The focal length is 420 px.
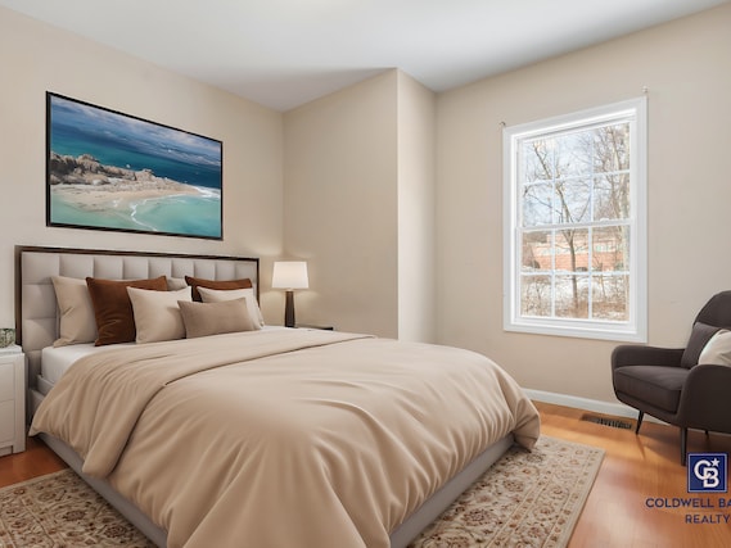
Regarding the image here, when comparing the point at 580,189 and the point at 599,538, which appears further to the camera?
the point at 580,189

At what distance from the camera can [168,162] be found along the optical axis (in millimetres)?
3721

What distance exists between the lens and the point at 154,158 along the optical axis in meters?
3.63

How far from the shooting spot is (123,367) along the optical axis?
79.6 inches

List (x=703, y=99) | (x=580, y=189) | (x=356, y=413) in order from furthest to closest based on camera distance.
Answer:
1. (x=580, y=189)
2. (x=703, y=99)
3. (x=356, y=413)

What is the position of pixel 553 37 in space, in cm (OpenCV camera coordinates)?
(143, -180, 317)

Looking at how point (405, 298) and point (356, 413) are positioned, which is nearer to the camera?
point (356, 413)

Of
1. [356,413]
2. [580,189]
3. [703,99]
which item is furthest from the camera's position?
[580,189]

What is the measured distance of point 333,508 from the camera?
1169 millimetres

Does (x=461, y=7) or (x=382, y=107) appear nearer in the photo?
(x=461, y=7)

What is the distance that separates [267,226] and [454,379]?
3.06m

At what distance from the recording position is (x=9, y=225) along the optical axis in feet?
9.53

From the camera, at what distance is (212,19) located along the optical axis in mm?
3032

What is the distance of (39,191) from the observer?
3.04 metres

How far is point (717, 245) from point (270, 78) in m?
3.78

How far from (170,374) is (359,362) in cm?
83

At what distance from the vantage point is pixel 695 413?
221 cm

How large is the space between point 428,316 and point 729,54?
9.63ft

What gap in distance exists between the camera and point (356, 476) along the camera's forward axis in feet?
4.27

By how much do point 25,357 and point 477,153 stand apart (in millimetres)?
3748

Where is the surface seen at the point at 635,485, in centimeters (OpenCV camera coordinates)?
(136, 107, 208)

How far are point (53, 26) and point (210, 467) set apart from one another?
3.41m

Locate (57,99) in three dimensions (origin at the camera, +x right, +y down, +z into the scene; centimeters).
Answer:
(-218, -124, 311)
